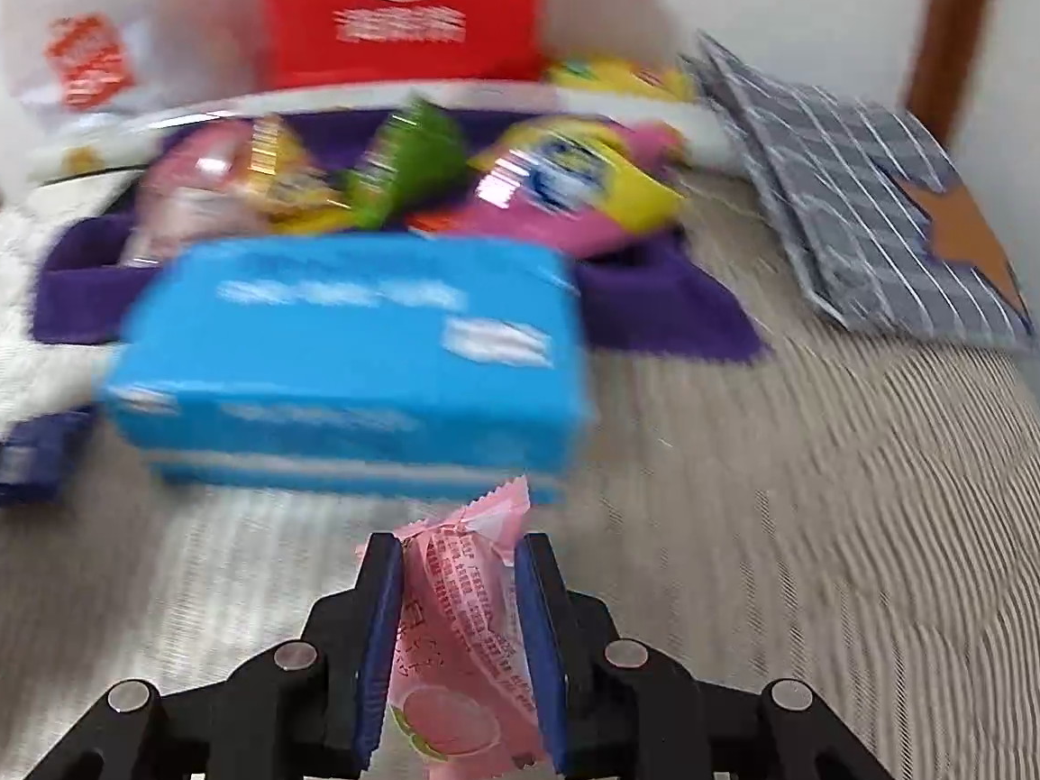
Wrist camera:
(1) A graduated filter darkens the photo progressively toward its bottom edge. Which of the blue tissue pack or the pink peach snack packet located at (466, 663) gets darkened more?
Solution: the pink peach snack packet
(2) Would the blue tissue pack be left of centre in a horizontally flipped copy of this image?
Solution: no
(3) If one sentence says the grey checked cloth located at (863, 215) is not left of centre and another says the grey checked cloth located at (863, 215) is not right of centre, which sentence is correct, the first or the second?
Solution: the first
